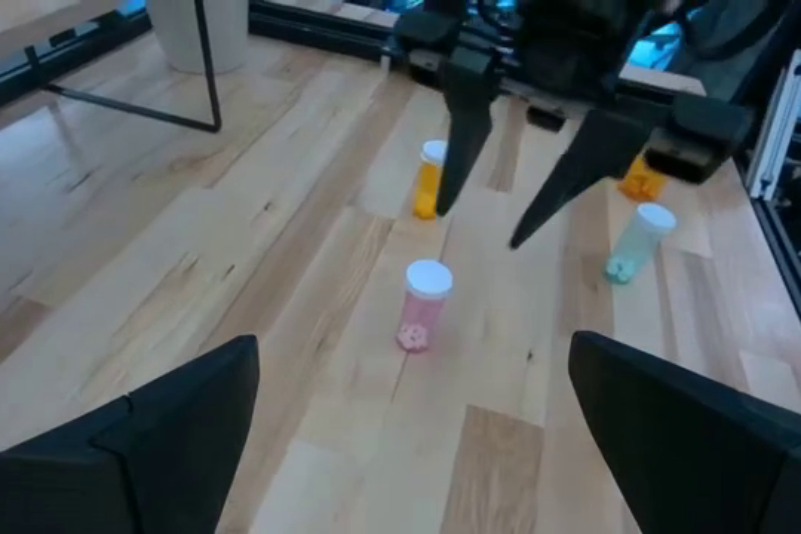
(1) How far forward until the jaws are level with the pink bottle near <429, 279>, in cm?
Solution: 15.7 cm or so.
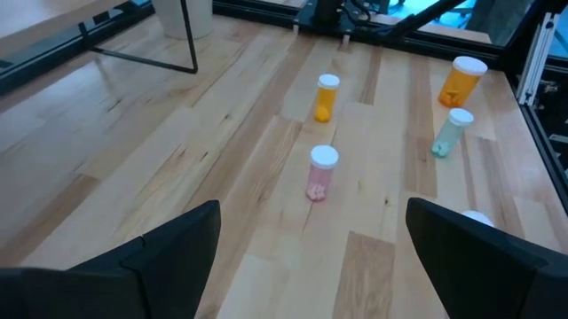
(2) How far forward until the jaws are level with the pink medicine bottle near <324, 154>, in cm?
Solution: 16.1 cm or so.
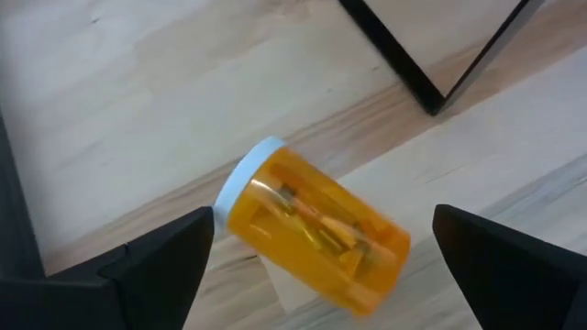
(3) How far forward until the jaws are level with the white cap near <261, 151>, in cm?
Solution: 1.4 cm or so.
